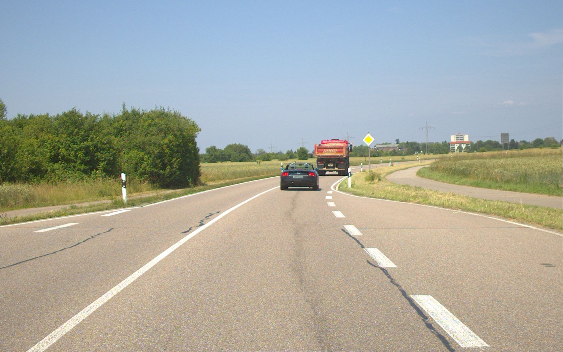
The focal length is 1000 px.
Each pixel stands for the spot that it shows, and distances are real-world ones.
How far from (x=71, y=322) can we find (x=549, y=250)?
385 inches

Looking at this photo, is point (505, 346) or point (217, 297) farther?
point (217, 297)

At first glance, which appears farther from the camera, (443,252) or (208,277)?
(443,252)

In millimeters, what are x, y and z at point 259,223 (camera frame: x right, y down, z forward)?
(-478, 1192, 23714)

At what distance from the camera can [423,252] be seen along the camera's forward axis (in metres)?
16.5

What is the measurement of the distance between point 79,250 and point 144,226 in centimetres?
622

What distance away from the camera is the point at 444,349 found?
26.6 ft

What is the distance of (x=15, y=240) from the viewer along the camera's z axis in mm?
18298

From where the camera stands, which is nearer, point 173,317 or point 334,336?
point 334,336

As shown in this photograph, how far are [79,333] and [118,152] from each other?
55.8 meters

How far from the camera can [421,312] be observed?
392 inches

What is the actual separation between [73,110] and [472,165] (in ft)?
82.9

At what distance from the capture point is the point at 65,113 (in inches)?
2502

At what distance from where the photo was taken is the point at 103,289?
11568mm

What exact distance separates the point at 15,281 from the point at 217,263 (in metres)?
3.20

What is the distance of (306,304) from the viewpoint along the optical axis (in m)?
10.5

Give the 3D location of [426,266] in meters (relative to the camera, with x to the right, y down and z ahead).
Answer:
(2.11, 1.34, 14.39)

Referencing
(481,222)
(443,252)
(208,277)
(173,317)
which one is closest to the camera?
(173,317)

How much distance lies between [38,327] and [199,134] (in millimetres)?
67184

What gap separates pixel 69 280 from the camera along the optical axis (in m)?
12.4

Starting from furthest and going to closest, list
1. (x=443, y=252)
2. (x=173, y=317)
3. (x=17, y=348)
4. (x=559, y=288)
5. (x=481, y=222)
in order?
(x=481, y=222), (x=443, y=252), (x=559, y=288), (x=173, y=317), (x=17, y=348)

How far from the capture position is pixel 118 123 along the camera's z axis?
7204 centimetres

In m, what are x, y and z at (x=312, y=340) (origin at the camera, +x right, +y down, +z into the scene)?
(0.27, 1.40, 8.42)
